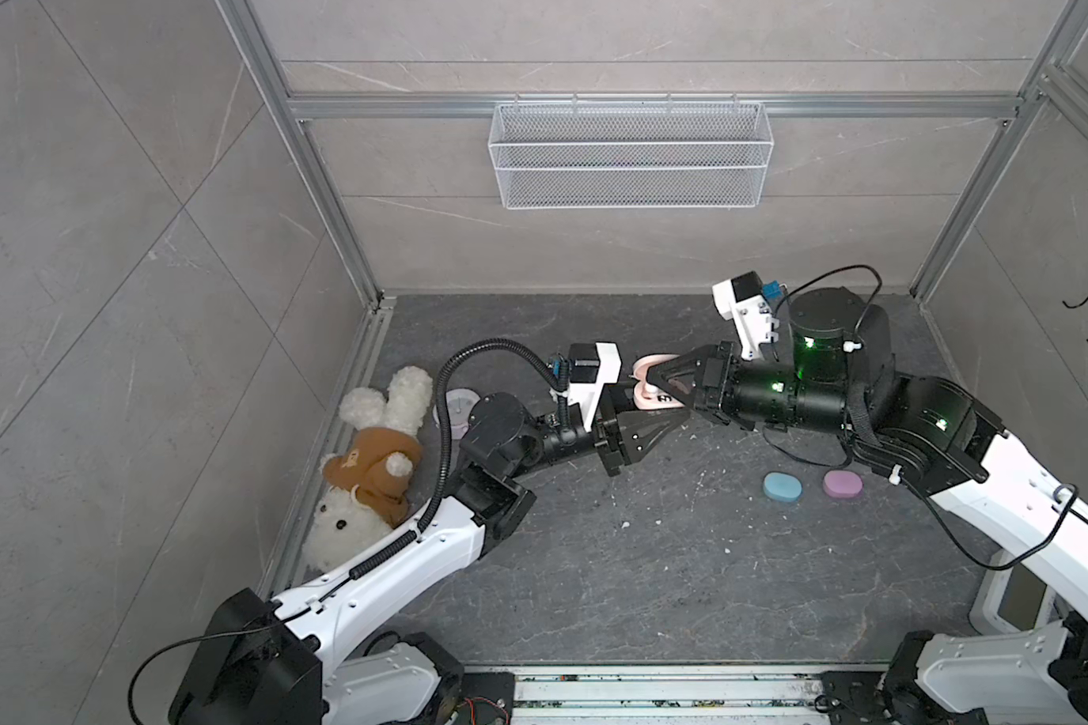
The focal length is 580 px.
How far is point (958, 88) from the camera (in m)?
0.936
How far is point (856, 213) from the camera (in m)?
1.108
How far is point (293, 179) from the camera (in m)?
1.001
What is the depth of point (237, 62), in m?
0.855
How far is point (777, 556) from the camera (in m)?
0.876
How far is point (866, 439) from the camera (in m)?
0.438
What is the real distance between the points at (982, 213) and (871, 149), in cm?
26.8
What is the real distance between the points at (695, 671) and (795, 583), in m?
0.197
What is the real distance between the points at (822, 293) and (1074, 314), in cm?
63.9
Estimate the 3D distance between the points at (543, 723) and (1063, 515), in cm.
66.4
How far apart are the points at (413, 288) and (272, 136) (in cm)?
41.0
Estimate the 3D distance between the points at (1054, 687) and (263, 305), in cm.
105.6
